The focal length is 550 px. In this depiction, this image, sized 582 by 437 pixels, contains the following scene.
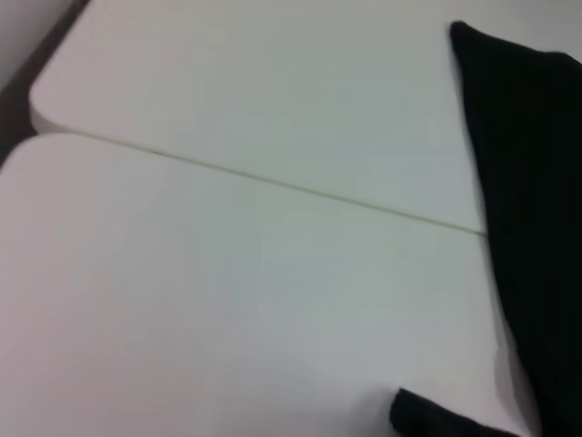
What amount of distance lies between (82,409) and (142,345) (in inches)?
1.38

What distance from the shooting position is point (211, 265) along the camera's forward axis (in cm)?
27.9

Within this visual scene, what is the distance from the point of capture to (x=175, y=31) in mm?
405

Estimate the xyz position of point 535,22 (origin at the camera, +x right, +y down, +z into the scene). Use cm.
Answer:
(26.8, -21.4, 60.0)

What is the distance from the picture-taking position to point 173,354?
24.2cm

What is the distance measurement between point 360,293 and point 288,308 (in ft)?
0.141

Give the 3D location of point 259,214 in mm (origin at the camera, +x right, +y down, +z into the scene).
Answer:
(-14, -4, 311)

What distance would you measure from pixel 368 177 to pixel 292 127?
61 mm

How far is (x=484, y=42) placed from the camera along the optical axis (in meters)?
0.528

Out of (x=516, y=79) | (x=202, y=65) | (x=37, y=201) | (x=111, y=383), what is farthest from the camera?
(x=516, y=79)

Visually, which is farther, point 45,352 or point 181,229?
point 181,229

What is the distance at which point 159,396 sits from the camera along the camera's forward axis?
229 millimetres

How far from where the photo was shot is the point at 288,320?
0.887 feet

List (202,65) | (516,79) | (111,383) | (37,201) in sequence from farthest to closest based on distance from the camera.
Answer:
(516,79) → (202,65) → (37,201) → (111,383)

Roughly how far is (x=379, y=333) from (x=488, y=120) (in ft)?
0.775

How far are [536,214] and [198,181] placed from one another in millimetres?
227

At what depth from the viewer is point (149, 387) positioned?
230 millimetres

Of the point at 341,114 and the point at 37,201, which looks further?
the point at 341,114

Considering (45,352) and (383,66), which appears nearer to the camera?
(45,352)

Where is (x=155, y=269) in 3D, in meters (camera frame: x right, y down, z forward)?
(-0.062, 0.023, 0.269)

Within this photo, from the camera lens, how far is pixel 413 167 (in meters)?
0.376

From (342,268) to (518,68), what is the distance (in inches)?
12.65

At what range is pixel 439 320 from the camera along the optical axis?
0.297 metres
